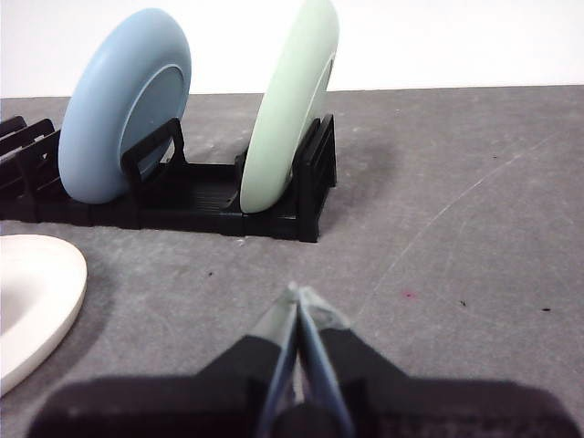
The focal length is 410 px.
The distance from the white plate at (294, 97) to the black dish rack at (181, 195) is 22.0 cm.
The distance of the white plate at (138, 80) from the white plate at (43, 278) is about 18.0 cm.
